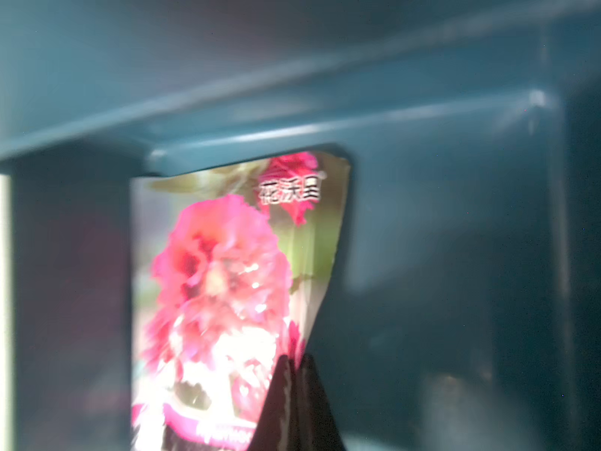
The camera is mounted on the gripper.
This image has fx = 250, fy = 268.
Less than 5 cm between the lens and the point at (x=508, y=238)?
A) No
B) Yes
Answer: A)
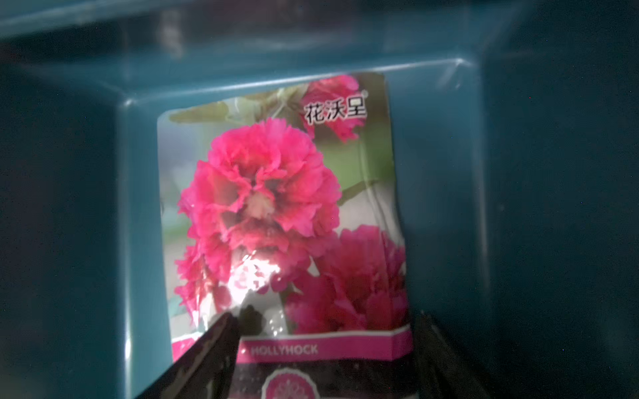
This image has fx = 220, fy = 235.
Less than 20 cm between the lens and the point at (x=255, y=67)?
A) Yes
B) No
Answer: A)
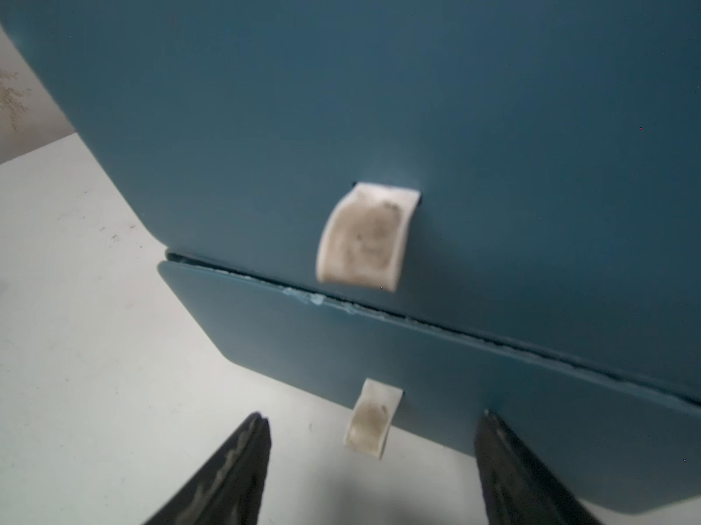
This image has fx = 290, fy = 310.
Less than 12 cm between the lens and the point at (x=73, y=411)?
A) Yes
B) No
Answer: B)
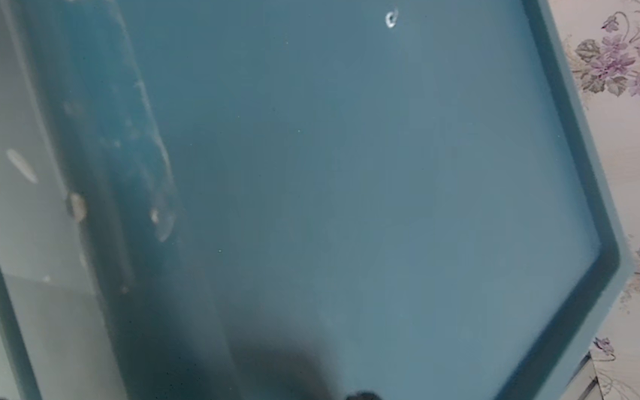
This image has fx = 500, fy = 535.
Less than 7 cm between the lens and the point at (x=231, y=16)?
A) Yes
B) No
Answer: B)
